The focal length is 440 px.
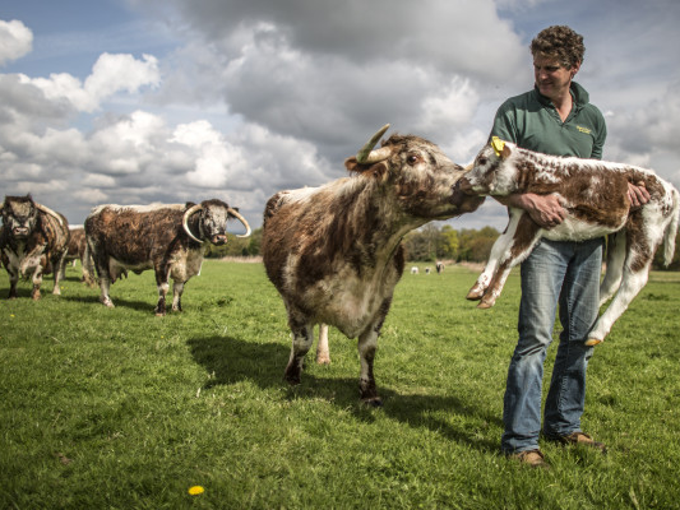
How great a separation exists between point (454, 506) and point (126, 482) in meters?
2.31

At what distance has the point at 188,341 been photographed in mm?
7943

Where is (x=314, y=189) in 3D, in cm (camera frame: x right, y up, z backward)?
(-35, 93, -630)

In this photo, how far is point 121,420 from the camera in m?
4.37

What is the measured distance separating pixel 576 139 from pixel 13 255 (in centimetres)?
1443

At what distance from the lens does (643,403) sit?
5080 mm

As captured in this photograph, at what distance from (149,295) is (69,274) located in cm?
1179

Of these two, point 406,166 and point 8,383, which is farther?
point 8,383

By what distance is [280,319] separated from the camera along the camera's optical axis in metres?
10.5

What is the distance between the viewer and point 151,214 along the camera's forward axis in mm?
11758

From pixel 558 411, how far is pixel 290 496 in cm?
241

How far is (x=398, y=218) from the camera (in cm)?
399

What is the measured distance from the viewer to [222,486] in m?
3.19

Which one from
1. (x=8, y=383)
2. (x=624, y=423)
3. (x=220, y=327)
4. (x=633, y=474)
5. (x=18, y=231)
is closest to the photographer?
(x=633, y=474)

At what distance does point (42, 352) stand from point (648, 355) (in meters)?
10.0

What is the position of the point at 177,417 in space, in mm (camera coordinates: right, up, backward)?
(-1551, -1572, -4406)

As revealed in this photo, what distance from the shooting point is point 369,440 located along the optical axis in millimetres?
3952

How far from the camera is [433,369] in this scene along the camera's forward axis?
21.7 feet

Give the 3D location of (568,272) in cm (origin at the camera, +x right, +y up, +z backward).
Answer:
(193, -15, -358)

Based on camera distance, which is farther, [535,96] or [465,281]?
[465,281]

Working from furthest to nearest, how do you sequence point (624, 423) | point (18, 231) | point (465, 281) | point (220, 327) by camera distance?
point (465, 281) → point (18, 231) → point (220, 327) → point (624, 423)

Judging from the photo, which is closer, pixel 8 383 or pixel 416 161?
pixel 416 161

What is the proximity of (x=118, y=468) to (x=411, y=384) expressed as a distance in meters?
3.58
